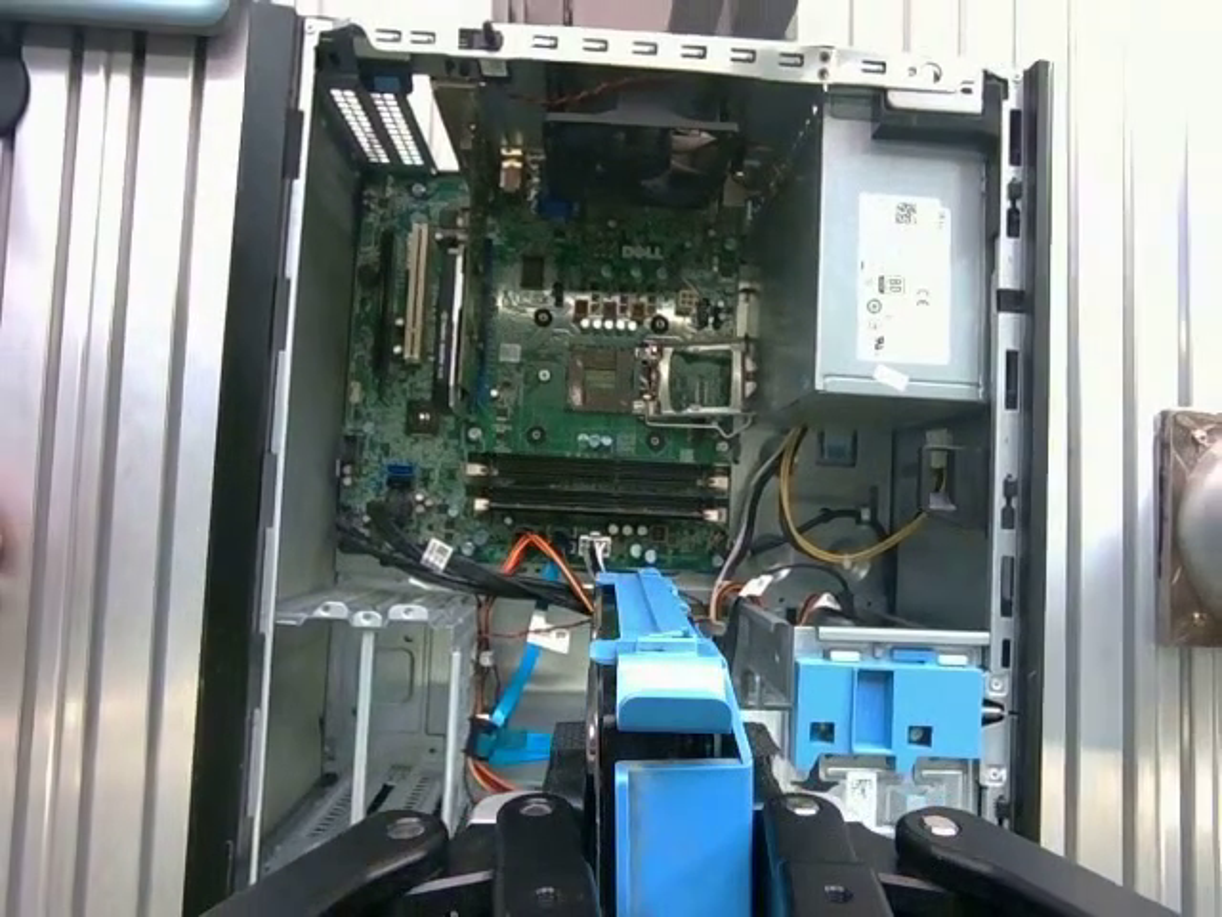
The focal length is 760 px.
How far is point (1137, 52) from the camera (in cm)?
52.8
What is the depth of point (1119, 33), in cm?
52.8
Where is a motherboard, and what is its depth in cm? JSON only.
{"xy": [545, 363], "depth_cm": 48.0}
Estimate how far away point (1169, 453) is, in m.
0.504
